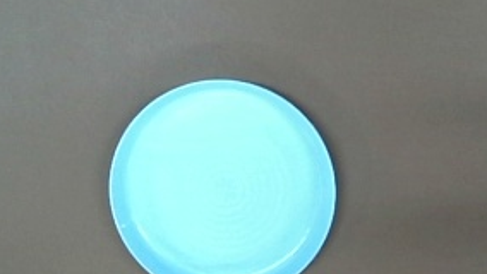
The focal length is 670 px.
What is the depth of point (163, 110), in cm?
54.2
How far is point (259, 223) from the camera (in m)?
0.568
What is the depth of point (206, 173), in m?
0.559
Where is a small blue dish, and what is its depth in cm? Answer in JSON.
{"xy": [220, 184], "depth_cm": 56.1}
